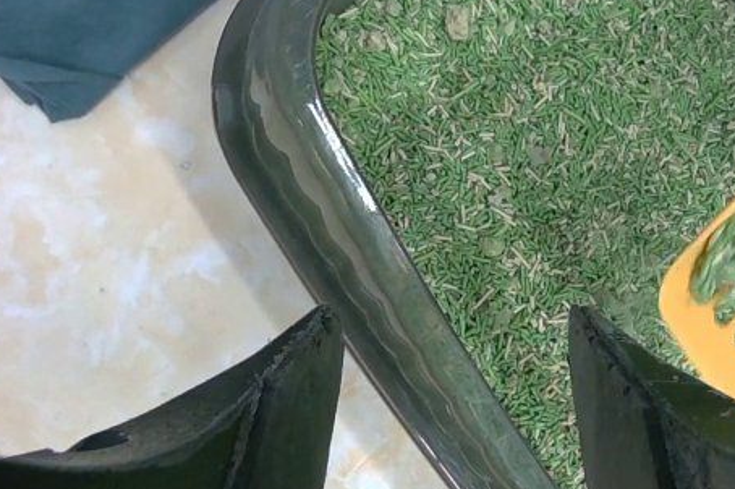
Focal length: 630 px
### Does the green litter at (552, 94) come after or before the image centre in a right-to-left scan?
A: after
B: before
B

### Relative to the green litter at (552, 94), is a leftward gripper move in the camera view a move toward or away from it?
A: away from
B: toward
A

